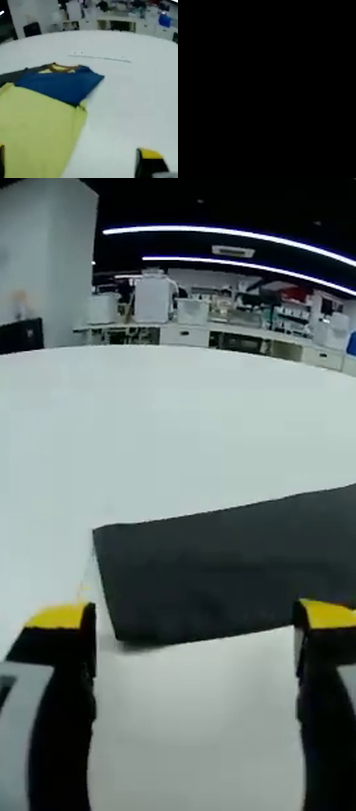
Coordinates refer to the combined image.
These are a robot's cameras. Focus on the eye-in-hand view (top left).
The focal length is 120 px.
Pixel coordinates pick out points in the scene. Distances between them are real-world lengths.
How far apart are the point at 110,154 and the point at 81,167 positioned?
0.195 ft

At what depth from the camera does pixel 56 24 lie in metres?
2.593

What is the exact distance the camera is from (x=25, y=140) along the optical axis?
0.210 metres

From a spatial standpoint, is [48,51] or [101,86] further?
[48,51]

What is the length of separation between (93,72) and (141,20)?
2261 mm

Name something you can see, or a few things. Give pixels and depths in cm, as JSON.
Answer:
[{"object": "garment", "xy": [33, 128], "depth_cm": 23.6}]

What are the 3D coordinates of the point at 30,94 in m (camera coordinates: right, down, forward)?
(-0.186, 0.017, 0.333)

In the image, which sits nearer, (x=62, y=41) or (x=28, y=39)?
(x=62, y=41)

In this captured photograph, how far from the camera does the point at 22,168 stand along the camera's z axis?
0.518 feet

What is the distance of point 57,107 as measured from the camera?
28.6 cm

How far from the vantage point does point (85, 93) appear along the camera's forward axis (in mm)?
305

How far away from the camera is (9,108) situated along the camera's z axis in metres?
0.289

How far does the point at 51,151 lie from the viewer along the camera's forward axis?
0.637ft

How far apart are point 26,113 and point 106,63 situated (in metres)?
0.349

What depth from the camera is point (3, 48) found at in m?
1.112

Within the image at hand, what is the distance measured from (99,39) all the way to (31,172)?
808 mm

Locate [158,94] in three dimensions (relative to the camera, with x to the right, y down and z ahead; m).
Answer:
(0.212, 0.015, 0.302)

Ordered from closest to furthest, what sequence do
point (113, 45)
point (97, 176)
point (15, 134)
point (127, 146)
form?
1. point (97, 176)
2. point (127, 146)
3. point (15, 134)
4. point (113, 45)
